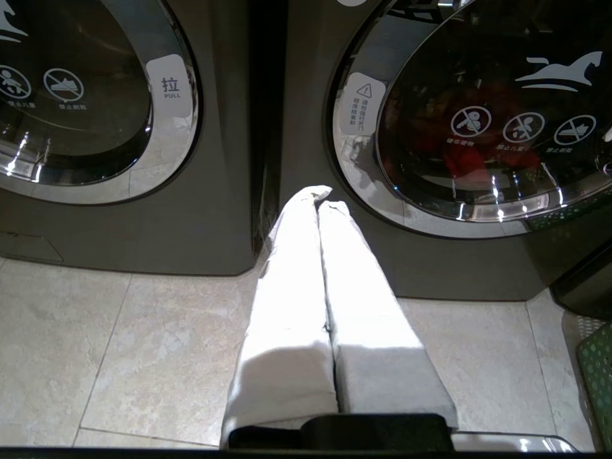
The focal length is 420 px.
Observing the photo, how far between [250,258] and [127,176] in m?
0.39

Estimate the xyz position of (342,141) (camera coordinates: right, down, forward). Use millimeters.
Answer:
(54, -136, 649)

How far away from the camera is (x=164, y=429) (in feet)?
2.86

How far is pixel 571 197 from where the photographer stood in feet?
2.47

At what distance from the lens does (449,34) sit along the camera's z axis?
20.19 inches

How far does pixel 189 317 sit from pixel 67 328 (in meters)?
0.29

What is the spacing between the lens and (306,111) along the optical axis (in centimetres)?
62.0

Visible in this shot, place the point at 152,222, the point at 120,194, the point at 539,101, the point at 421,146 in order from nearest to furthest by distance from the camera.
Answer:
the point at 539,101 → the point at 421,146 → the point at 120,194 → the point at 152,222

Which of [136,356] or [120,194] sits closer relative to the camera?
[120,194]

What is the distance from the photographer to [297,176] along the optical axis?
73.8cm

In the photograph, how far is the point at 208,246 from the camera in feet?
3.12

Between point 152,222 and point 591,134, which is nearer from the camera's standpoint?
point 591,134

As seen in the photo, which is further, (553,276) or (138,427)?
(553,276)

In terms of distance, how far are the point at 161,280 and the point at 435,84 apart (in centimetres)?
80.7

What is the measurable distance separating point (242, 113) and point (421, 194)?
1.128 ft

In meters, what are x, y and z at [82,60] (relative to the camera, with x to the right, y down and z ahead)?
(-0.306, -0.232, 0.553)

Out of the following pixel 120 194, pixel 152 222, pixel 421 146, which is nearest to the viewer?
pixel 421 146

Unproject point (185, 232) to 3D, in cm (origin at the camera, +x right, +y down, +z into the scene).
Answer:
(-26.6, 0.6, 90.2)

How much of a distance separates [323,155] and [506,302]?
72.5cm

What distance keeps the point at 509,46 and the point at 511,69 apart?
36mm

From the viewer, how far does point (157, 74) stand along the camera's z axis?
56.4 centimetres

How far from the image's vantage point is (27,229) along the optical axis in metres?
0.90

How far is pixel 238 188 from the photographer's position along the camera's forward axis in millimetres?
802
